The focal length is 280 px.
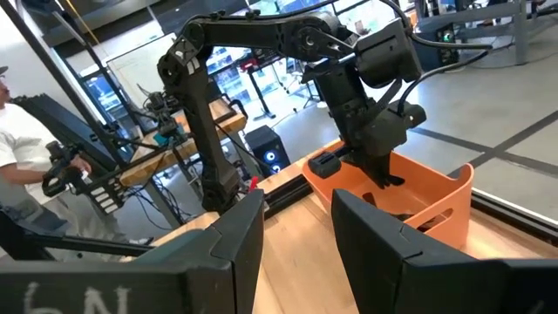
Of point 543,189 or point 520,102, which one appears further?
point 520,102

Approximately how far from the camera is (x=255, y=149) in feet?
6.979

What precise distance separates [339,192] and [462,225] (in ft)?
1.234

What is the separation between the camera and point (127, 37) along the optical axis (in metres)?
3.814

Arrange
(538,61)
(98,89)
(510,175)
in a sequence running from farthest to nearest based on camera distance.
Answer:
(98,89) → (538,61) → (510,175)

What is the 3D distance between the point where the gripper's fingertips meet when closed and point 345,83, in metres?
0.306

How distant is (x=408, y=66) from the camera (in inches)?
13.21

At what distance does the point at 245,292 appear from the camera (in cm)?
7.0

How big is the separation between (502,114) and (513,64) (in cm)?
101.5

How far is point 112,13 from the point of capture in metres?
3.660

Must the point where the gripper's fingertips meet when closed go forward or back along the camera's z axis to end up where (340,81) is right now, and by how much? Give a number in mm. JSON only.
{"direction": "forward", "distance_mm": 271}

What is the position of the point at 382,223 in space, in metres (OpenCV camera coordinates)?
(0.028, 0.019, 0.076)

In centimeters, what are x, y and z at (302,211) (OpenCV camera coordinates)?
(5.7, 12.9, 64.3)

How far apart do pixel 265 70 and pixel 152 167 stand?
10.512 feet

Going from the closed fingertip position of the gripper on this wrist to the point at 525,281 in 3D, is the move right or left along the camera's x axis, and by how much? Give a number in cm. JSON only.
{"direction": "right", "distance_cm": 2.1}

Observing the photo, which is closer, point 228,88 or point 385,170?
point 385,170

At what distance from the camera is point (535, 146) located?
167.8 cm

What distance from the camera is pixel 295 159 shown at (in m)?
2.839

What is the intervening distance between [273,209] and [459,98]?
260.0cm

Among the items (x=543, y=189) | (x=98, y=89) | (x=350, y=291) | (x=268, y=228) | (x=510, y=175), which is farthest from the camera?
(x=98, y=89)

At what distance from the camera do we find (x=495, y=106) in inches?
86.62

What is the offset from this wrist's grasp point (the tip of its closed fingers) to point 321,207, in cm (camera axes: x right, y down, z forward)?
(8.7, 9.8, 51.8)

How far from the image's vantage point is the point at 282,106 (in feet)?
14.436

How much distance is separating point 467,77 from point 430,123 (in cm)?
94.4

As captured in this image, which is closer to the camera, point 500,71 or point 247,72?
point 500,71

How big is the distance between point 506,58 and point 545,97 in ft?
3.449

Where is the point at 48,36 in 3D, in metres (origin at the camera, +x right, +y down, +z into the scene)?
(-2.628, -1.360, 3.219)
